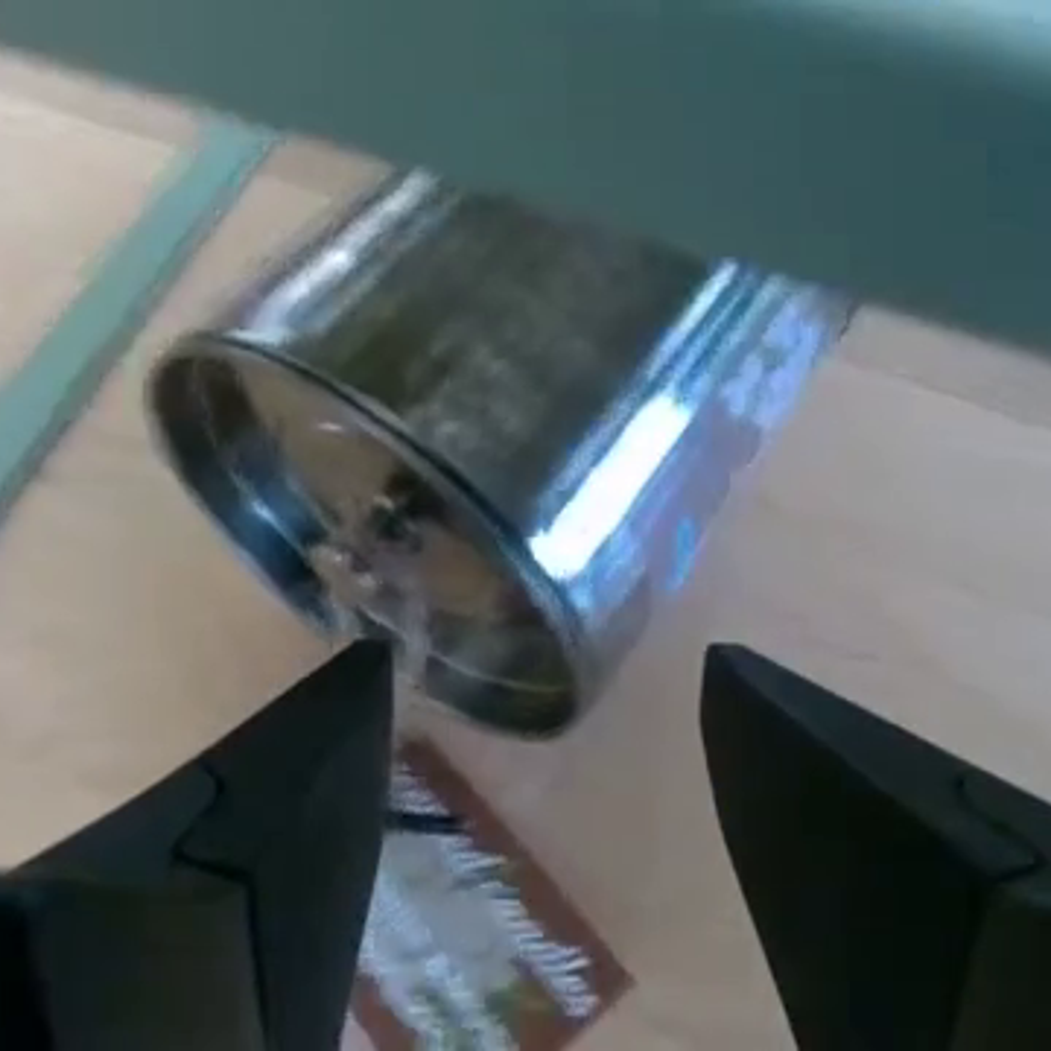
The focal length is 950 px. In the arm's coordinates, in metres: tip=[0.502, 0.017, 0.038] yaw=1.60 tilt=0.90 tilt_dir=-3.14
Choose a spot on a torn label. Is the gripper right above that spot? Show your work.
Torn label: pixel (474, 921)
Spot straight below the gripper: (524, 798)
Gap right in the picture ~ -0.008 m
Gap up in the picture ~ -0.019 m
Picture right, in the arm's axes = (cos(yaw), sin(yaw)) = (cos(1.60), sin(1.60)) = (-0.029, 1.000)
Picture up, in the arm's axes = (-sin(yaw), cos(yaw)) = (-1.000, -0.029)
Move = gap right * picture right + gap up * picture up = -0.008 * (-0.029, 1.000) + (-0.019) * (-1.000, -0.029) = (0.019, -0.007) m
Target = tip + move = (0.502, 0.017) + (0.019, -0.007) = (0.521, 0.010) m
Distance to move = sqrt(0.019**2 + (-0.007)**2) = 0.02025 m
Lined up (within 0.02 m)? 0.02025 >= 0.02, so no
